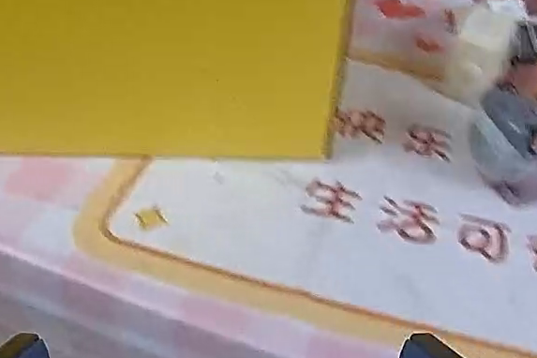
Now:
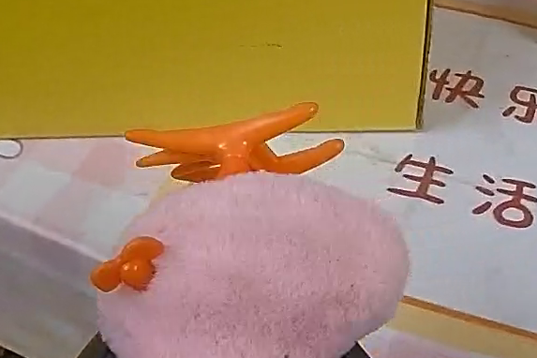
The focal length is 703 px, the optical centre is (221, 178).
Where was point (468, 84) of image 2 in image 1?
[370, 122]
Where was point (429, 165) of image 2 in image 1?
[337, 189]
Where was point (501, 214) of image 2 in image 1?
[404, 231]
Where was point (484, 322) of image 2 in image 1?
[395, 321]
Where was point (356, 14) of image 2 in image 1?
[280, 47]
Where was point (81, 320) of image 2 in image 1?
[4, 330]
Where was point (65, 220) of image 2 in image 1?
out of view
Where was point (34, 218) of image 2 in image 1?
out of view
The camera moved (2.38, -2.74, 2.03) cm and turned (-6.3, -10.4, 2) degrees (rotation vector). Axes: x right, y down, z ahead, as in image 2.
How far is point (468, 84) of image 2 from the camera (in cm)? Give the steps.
Match in image 1: (370, 122)
Lens distortion: too large to triangulate
Estimated depth ≈ 32.2 cm
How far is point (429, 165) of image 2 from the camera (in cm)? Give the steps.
Match in image 1: (337, 189)
Lens distortion: too large to triangulate
Estimated depth ≈ 29.0 cm
